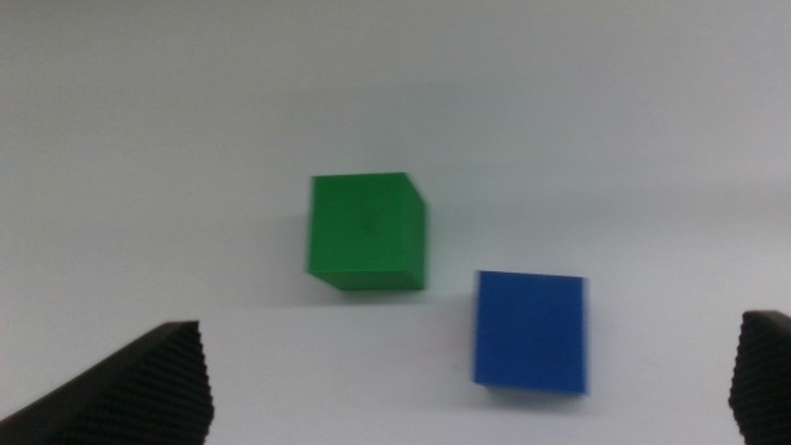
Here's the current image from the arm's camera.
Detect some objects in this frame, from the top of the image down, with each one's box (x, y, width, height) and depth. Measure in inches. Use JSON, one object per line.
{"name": "green cube", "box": [308, 172, 119, 119], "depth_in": 12.4}
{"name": "blue cube", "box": [473, 271, 115, 123], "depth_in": 11.3}

